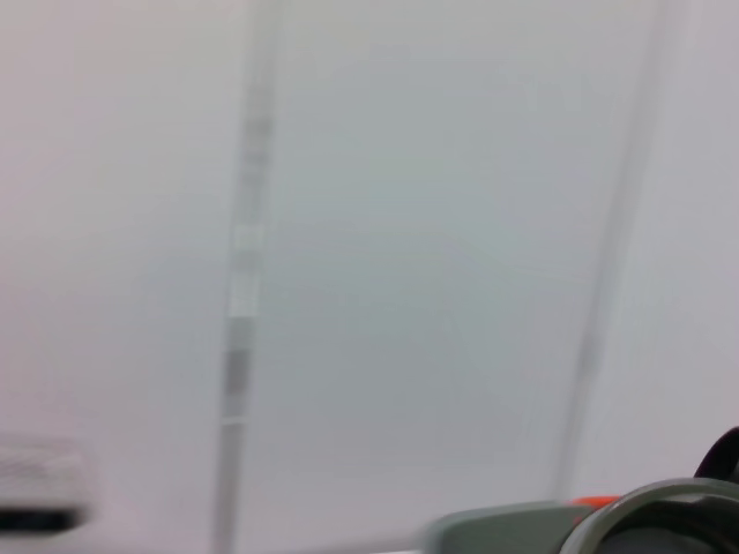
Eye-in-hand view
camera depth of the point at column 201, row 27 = 22.7 inches
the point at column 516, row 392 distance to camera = 27.9 inches
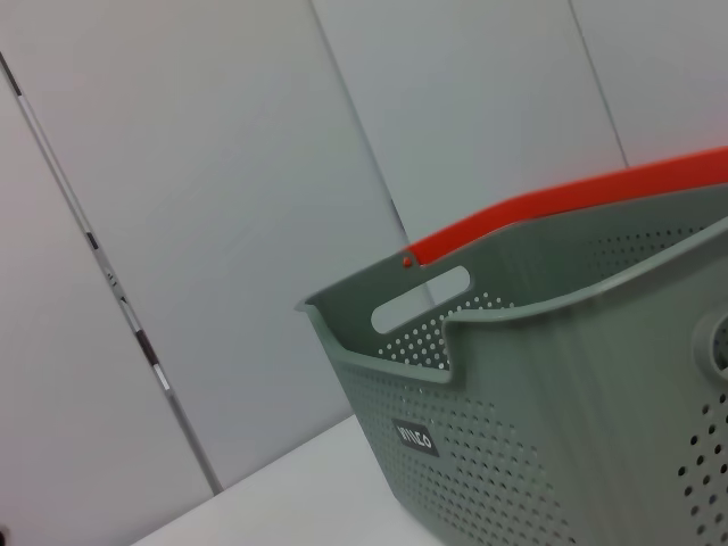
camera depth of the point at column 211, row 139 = 32.3 inches
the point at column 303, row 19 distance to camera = 34.1 inches
